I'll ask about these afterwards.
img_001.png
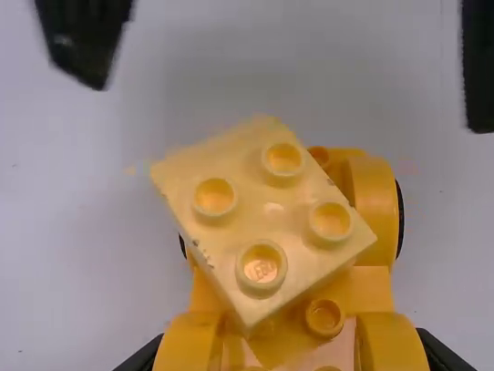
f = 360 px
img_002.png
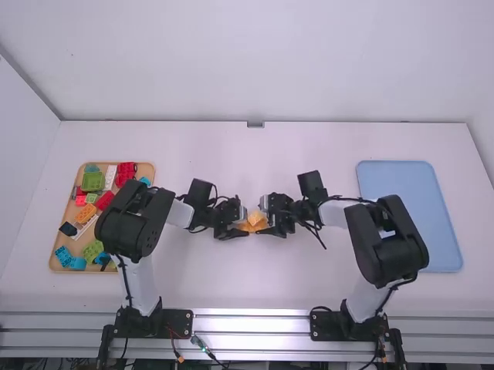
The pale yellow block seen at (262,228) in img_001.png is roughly 3.3 centimeters across.
